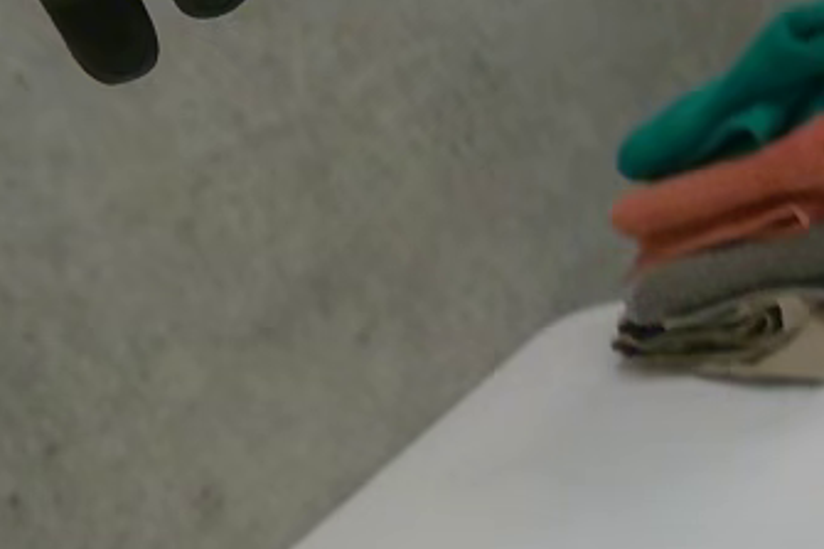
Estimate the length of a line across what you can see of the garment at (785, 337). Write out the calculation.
Actual size ~ 5.4 cm
Edges: (775, 297), (797, 380)
Size in the image = sqrt((797 - 775)**2 + (380 - 297)**2) = 86 px
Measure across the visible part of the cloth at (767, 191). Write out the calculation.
Actual size ~ 5.4 cm
Edges: (753, 153), (783, 230)
Size in the image = sqrt((783 - 753)**2 + (230 - 153)**2) = 83 px
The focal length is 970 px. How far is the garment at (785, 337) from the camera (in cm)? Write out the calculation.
Distance from the camera = focal length * actual size / size in the image = 970 * 5.4 / 86 = 60.9 cm
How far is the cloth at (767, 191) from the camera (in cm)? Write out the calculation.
Distance from the camera = focal length * actual size / size in the image = 970 * 5.4 / 83 = 63.1 cm
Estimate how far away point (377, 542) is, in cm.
69.3
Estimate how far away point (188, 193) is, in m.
0.76
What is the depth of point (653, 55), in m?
1.25
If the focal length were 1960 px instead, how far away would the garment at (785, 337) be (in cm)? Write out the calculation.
Distance from the camera = focal length * actual size / size in the image = 1960 * 5.4 / 86 = 123.1 cm
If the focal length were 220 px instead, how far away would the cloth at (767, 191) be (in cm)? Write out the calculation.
Distance from the camera = focal length * actual size / size in the image = 220 * 5.4 / 83 = 14.3 cm
